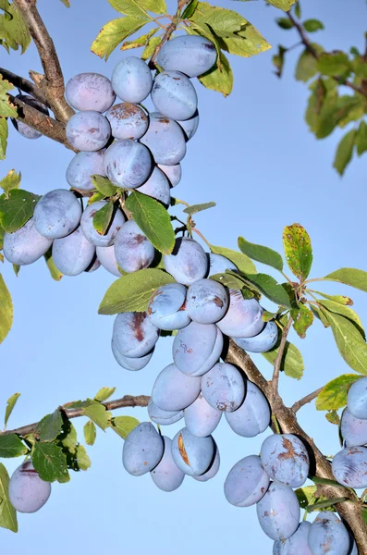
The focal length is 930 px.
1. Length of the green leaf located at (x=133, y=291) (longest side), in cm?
5.3 cm.
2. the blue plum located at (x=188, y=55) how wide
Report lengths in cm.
3.0 cm.
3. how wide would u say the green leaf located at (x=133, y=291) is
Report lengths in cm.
2.8 cm.
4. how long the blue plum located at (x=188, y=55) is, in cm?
4.3 cm.
